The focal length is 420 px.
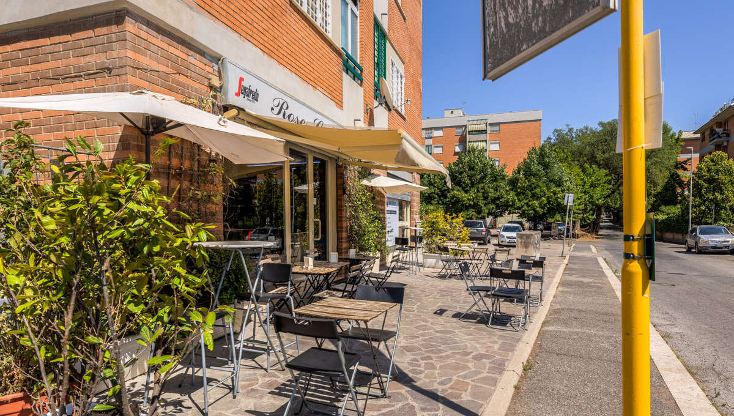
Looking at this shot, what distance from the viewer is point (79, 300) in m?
2.56

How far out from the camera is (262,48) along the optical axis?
268 inches

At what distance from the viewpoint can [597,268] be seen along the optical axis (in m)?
15.0

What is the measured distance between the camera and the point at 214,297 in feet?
14.6

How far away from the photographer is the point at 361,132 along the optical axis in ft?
18.5

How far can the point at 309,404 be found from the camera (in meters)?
3.59

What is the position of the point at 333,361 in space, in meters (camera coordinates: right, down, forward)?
(-0.27, 1.25, 3.38)

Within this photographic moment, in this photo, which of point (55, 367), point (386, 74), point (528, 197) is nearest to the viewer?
point (55, 367)

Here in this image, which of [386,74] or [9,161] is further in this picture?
[386,74]

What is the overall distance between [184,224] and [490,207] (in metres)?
35.2

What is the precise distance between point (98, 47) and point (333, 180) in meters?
6.40

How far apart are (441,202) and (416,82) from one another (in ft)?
72.1

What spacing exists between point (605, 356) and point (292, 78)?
21.5 ft

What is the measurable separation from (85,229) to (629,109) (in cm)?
308

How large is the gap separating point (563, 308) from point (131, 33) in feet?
26.5

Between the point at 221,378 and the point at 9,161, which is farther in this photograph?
the point at 221,378

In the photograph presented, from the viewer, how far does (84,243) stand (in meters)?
2.40

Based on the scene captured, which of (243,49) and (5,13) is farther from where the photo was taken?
(243,49)

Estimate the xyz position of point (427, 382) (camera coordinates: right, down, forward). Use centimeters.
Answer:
(60, 173, 413)

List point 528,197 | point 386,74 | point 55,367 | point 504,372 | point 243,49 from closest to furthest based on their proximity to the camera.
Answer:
point 55,367, point 504,372, point 243,49, point 386,74, point 528,197

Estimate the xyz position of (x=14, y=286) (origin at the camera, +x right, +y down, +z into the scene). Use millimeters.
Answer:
(-2181, 482, 2578)

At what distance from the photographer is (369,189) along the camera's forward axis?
12.7 m

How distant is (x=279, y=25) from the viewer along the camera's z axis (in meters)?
7.32
